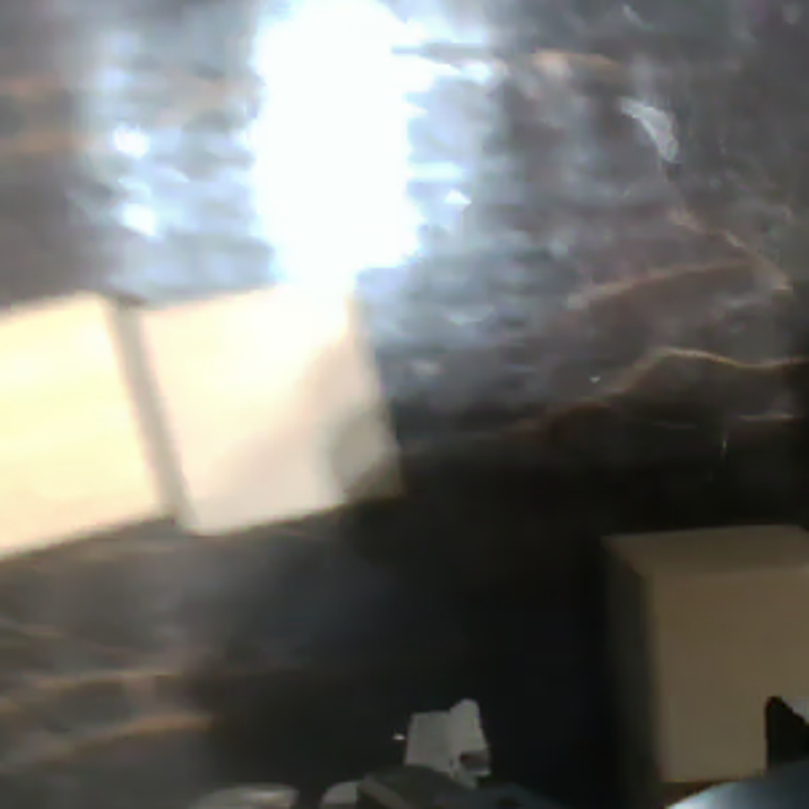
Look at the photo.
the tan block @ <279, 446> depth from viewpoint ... 0.259 metres.
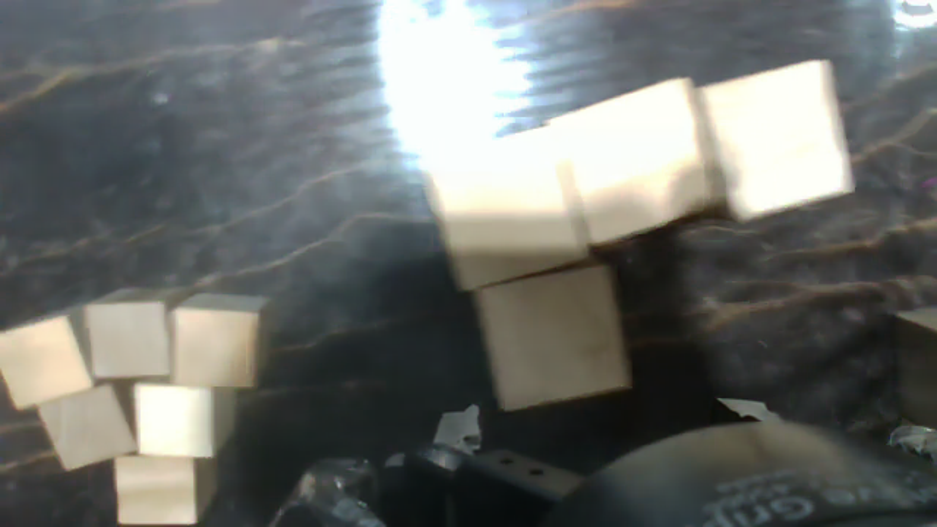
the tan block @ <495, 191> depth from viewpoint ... 0.237 metres.
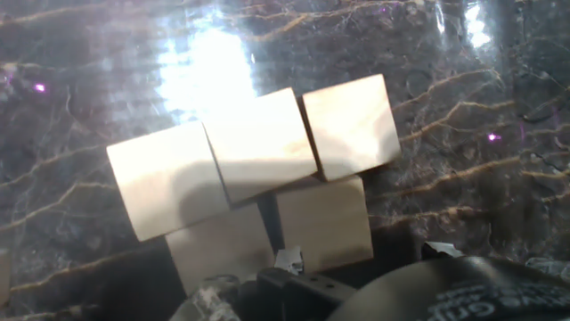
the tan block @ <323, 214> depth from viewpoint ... 0.222 metres.
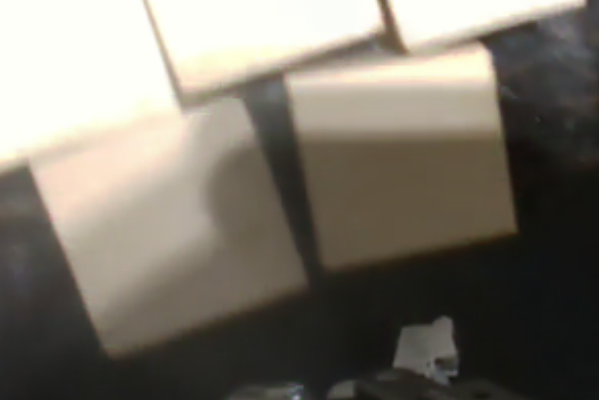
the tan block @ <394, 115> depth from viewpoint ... 0.224 metres.
